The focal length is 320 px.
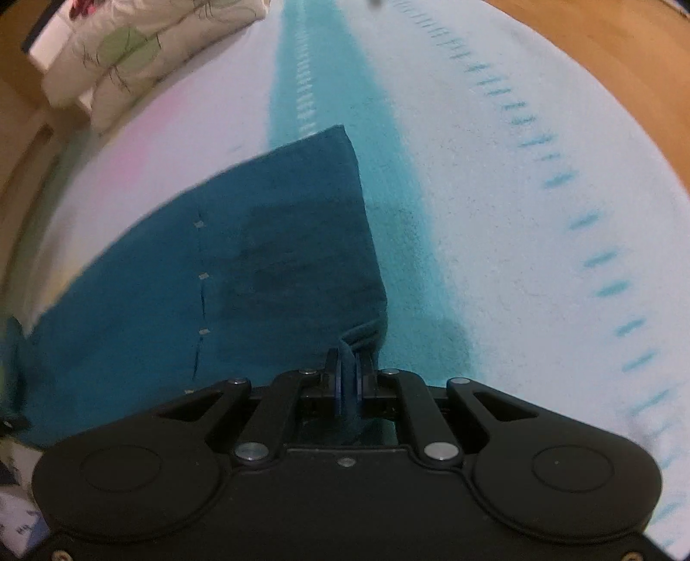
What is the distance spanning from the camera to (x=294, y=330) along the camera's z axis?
0.506 ft

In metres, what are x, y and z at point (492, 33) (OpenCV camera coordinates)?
(0.120, -0.210, 0.186)

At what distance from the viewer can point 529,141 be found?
0.148 meters

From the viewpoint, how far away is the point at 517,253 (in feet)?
0.440

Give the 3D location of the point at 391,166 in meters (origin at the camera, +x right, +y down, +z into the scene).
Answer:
(0.025, -0.069, 0.178)

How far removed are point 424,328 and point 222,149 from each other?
239 mm

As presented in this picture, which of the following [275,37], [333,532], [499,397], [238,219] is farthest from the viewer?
[275,37]

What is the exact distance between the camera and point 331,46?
0.847 feet

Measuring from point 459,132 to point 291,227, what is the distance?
0.376 ft

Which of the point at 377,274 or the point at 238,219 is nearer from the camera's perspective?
the point at 377,274

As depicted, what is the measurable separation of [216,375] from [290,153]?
147mm

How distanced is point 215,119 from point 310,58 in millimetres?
120

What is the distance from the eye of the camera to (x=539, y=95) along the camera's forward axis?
15.3cm

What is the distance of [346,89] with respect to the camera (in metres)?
0.222

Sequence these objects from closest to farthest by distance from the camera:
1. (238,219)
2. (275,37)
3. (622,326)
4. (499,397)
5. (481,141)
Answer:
(499,397)
(622,326)
(481,141)
(238,219)
(275,37)

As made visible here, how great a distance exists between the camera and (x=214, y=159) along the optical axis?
261mm

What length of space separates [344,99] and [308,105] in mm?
33

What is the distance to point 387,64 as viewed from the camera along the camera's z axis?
216 millimetres

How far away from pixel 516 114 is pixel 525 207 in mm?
69

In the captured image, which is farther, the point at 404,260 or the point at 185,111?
the point at 185,111

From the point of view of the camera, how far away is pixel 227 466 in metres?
0.051

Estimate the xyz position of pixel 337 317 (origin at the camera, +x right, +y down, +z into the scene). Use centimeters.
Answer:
(-0.5, 1.5, 14.8)
